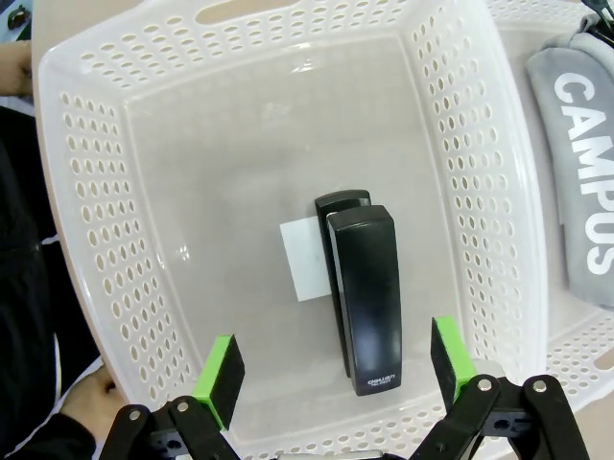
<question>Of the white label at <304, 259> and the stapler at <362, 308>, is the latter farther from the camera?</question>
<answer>No</answer>
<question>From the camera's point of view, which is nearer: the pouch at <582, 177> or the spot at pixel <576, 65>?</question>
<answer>The spot at pixel <576, 65></answer>
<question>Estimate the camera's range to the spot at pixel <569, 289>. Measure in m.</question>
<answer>About 0.232 metres</answer>
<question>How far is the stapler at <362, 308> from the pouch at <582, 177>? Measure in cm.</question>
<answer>About 19.2 centimetres</answer>
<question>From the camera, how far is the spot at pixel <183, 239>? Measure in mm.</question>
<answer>About 203 millimetres</answer>
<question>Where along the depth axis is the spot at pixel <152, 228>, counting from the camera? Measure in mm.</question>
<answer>About 197 millimetres</answer>
